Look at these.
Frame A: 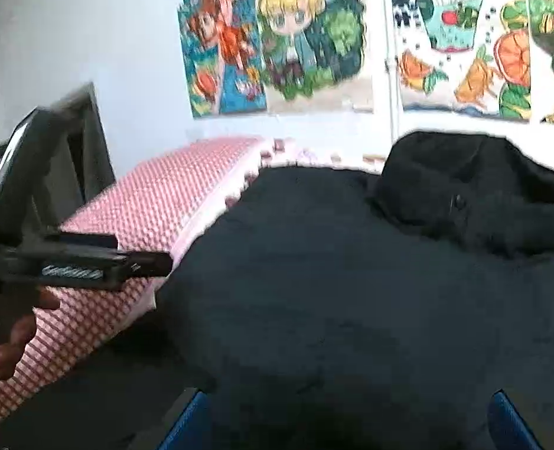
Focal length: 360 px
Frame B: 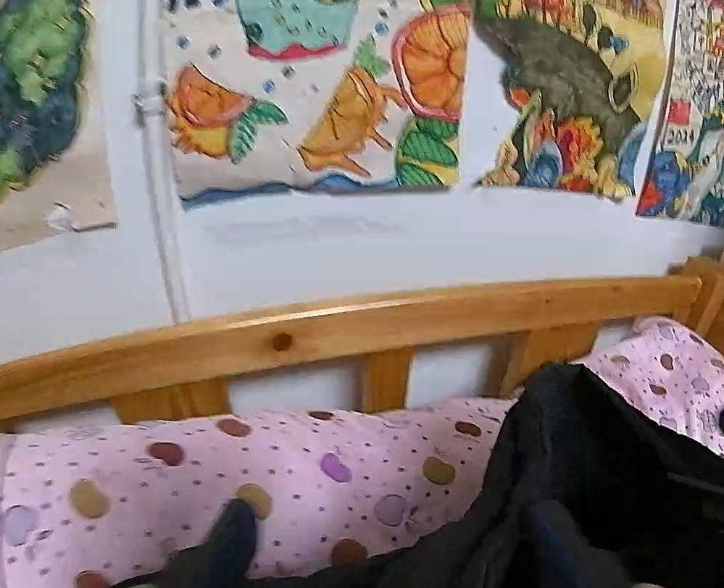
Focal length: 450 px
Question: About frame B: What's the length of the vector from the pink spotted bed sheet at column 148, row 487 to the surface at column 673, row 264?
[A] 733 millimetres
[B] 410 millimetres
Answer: A

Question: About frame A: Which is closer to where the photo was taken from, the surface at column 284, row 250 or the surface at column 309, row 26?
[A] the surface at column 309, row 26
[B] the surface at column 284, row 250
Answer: B

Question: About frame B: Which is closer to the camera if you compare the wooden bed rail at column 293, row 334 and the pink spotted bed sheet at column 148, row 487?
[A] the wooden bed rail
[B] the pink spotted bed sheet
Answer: B

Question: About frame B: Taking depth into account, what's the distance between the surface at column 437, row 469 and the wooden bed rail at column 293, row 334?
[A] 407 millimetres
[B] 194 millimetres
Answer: B

